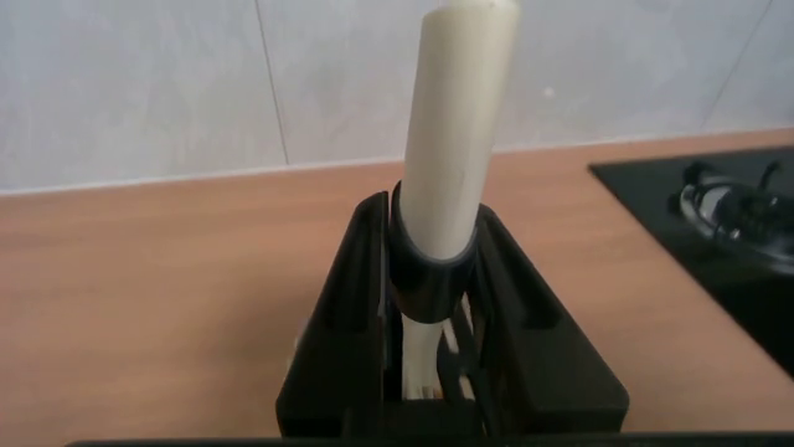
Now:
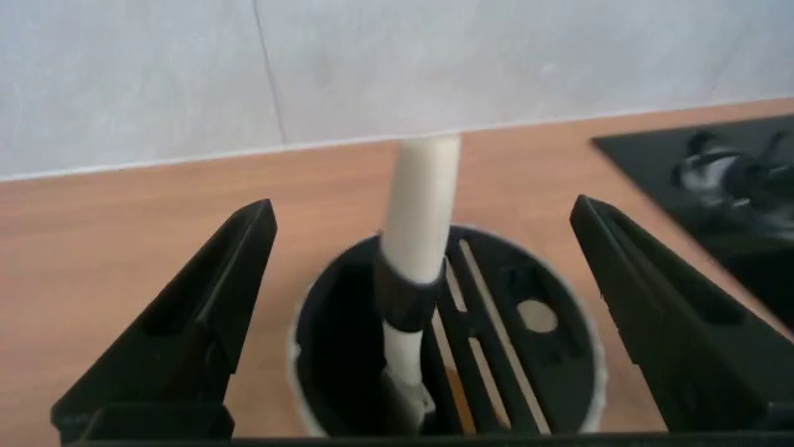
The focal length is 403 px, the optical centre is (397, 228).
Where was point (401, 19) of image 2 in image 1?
[404, 46]
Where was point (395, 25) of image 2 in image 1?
[398, 51]
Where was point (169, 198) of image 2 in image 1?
[171, 214]
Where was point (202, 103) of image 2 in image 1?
[207, 122]
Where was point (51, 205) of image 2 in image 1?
[55, 219]
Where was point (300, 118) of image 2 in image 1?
[303, 138]
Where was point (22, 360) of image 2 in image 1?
[20, 378]
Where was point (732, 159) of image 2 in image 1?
[726, 190]
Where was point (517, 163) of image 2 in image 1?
[516, 187]
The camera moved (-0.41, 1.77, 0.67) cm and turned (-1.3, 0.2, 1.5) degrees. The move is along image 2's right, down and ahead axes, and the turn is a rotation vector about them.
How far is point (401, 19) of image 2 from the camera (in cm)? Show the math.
Match in image 1: (404, 46)
Lens distortion: small
Without the rotation = (404, 46) rotated by (1.3, -0.2, -1.5) degrees = (398, 35)
Disparity in y = 35 − 19 = 16 px
Pixels from centre = 35 − 228 = -193 px
Depth = (focal length × move down − pixels from centre × move ahead) / disparity = (403 × 1.77 − (-193) × 0.67) / 16 = (713.31 − (-129.31)) / 16 = 842.62 / 16 = 52.7 cm
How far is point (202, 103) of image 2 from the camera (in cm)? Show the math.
Match in image 1: (207, 122)
Lens distortion: small
Without the rotation = (207, 122) rotated by (1.3, -0.2, -1.5) degrees = (201, 117)
Disparity in y = 117 − 103 = 14 px
Pixels from centre = 117 − 228 = -111 px
Depth = (focal length × move down − pixels from centre × move ahead) / disparity = (403 × 1.77 − (-111) × 0.67) / 14 = (713.31 − (-74.37)) / 14 = 787.68 / 14 = 56.3 cm
